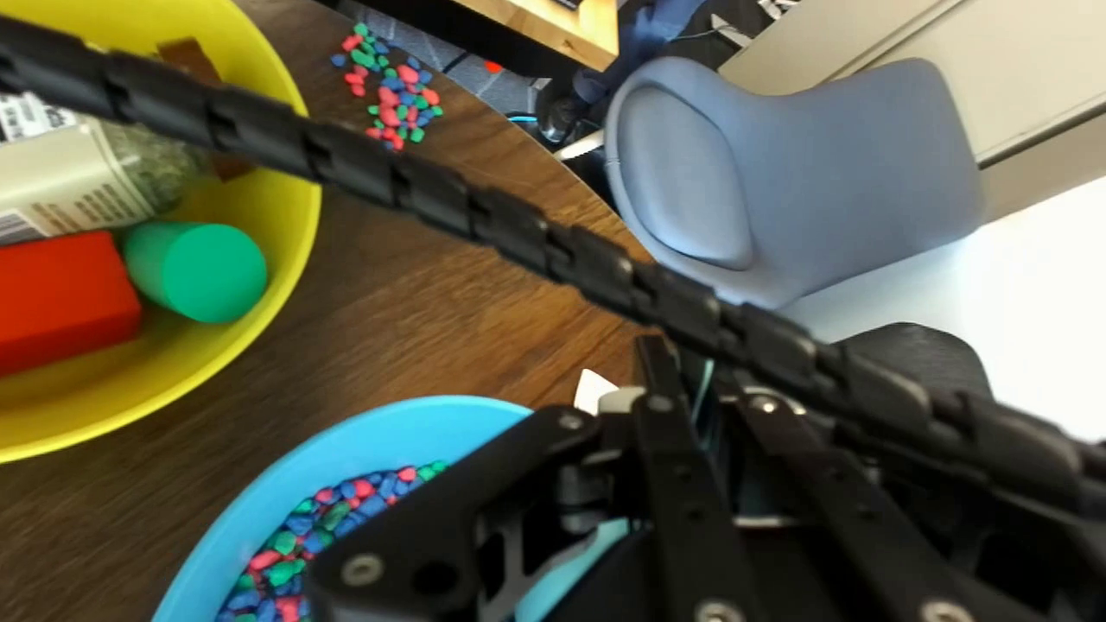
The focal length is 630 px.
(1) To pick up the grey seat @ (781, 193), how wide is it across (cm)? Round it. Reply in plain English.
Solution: 51 cm, roughly.
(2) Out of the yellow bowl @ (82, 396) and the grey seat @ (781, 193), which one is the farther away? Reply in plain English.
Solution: I'd go with the grey seat.
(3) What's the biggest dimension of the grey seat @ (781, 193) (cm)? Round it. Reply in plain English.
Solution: Best guess, 81 cm.
